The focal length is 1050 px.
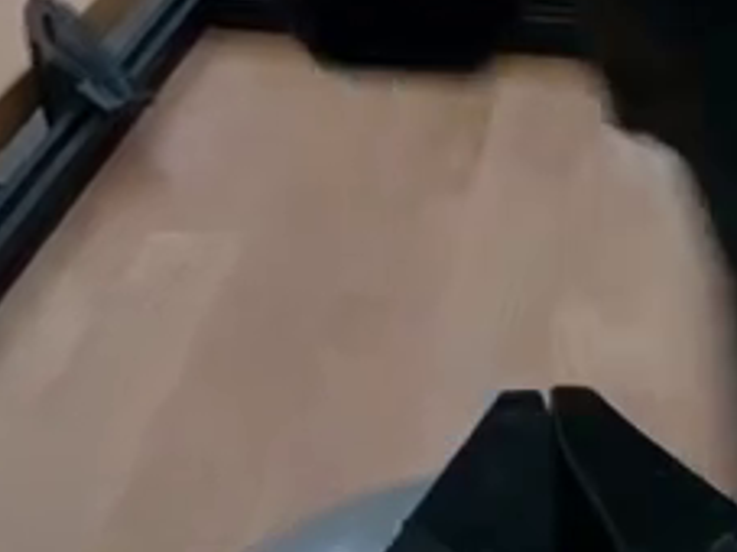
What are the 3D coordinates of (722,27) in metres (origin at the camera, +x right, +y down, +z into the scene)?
(0.045, -0.032, 0.130)

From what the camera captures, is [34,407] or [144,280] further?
[144,280]

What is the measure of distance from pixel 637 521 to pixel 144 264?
37.1 centimetres

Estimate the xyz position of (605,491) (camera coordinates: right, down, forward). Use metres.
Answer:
(0.018, 0.017, 0.080)

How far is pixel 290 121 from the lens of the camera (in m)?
0.509

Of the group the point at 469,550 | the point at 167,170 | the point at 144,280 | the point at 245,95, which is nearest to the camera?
the point at 469,550

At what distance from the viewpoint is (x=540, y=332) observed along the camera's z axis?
1.277 feet

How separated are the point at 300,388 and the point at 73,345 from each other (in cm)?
8.8

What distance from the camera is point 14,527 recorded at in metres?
0.333

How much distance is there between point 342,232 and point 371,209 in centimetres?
2.0

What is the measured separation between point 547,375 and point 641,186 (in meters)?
0.128

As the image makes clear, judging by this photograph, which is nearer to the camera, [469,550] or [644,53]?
[469,550]

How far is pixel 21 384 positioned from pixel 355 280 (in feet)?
0.419

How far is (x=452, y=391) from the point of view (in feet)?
1.211

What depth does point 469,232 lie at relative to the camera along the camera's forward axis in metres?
0.438

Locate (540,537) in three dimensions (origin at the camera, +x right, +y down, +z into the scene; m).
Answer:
(0.012, 0.018, 0.072)

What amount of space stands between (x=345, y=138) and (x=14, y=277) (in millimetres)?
161

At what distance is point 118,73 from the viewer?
1.628 ft

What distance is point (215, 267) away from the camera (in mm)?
427

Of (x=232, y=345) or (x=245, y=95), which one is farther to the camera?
(x=245, y=95)

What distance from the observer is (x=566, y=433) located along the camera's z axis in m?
0.093

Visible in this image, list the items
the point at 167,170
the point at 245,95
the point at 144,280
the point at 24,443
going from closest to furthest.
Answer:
the point at 24,443
the point at 144,280
the point at 167,170
the point at 245,95

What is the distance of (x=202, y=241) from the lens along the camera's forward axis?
43.9cm
